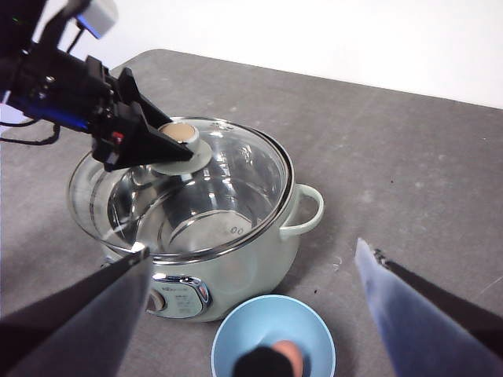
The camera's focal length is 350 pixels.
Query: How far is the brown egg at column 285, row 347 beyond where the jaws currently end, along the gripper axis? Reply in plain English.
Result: The fingertips would draw level with the brown egg at column 285, row 347 after a forward move of 16.4 centimetres.
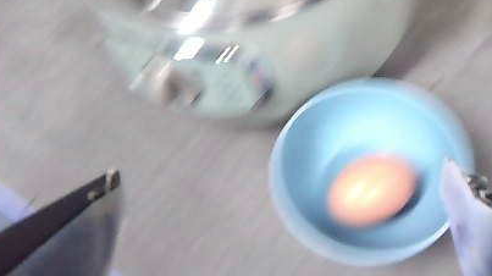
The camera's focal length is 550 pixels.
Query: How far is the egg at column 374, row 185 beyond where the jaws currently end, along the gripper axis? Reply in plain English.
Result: The fingertips would draw level with the egg at column 374, row 185 after a forward move of 18.6 centimetres.
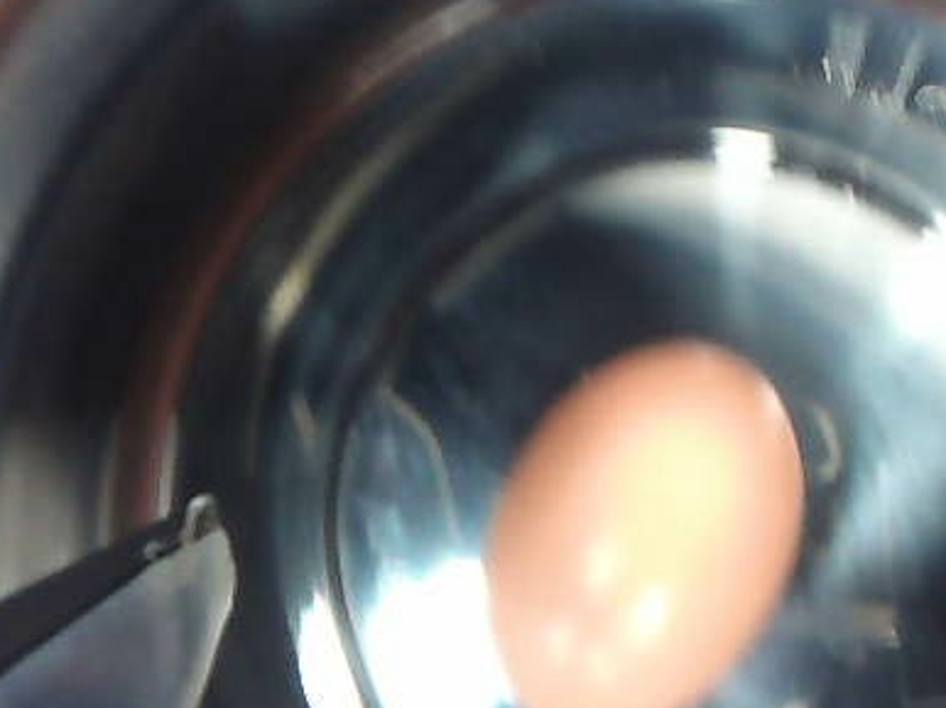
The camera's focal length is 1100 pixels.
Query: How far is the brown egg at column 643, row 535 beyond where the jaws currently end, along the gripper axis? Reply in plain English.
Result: The fingertips would draw level with the brown egg at column 643, row 535 after a forward move of 0.7 centimetres.
